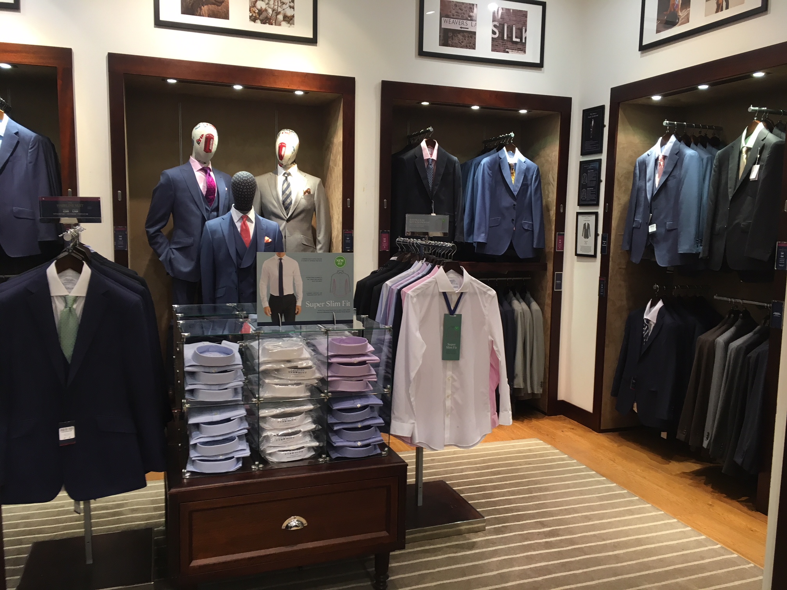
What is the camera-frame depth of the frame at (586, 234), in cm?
487.8
